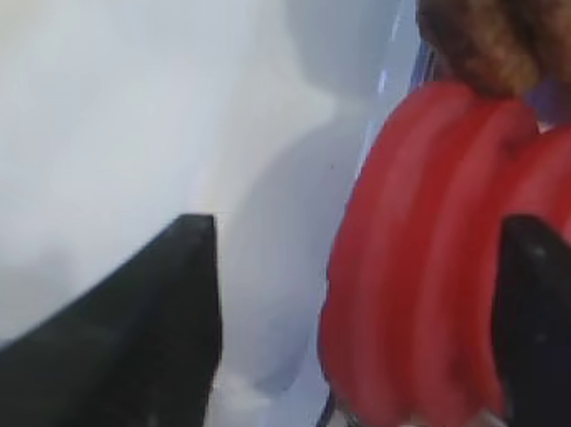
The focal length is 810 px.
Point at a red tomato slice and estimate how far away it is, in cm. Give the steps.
Pixel: (393, 174)
Opposite edges: (354, 413), (422, 87)
Span in pixels = sqrt((422 - 354)^2 + (413 - 87)^2) = 333 px
Actual span ≈ 7.3 cm
Distance from the camera = focal length * actual span / span in pixels = 810 * 7.3 / 333 = 17.8 cm
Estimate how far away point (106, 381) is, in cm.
7.3
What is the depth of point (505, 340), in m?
0.11
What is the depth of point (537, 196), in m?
0.19
